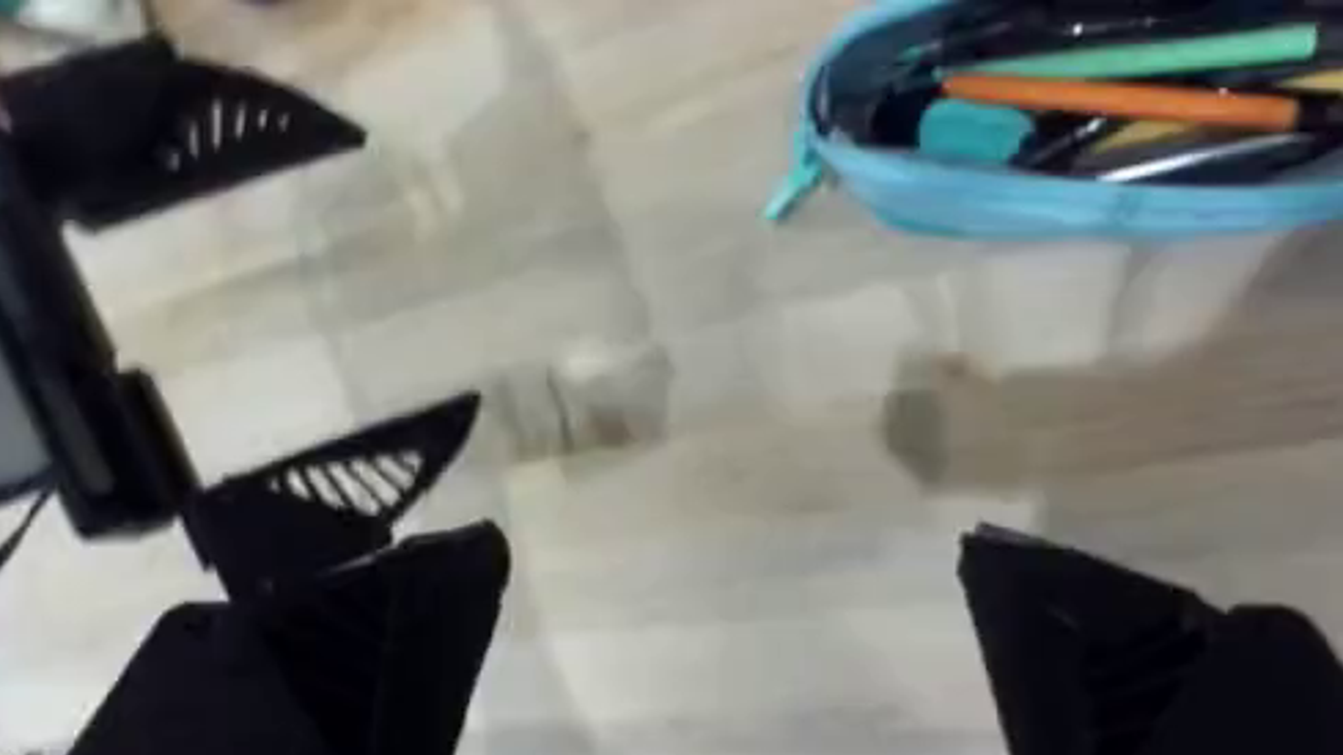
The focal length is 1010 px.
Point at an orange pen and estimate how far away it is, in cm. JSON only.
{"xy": [1240, 111], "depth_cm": 32.2}
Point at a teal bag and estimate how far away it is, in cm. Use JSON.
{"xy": [926, 196], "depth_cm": 35.5}
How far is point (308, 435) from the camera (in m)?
0.579
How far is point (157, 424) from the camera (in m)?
0.326
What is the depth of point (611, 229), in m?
0.473
